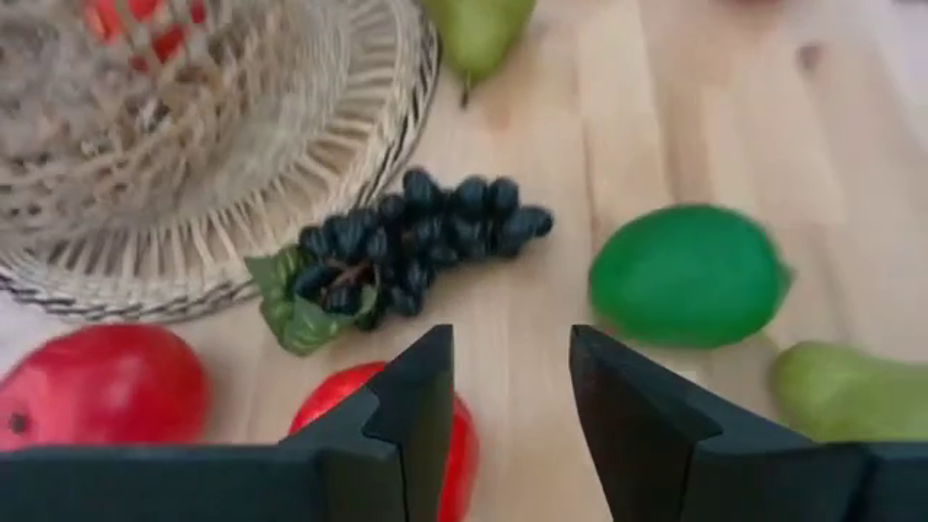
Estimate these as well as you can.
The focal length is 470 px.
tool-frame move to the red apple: 1 inch left; 3 inches down; 2 inches forward
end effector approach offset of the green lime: 3 inches
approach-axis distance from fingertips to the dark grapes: 5 inches
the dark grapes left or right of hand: left
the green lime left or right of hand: right
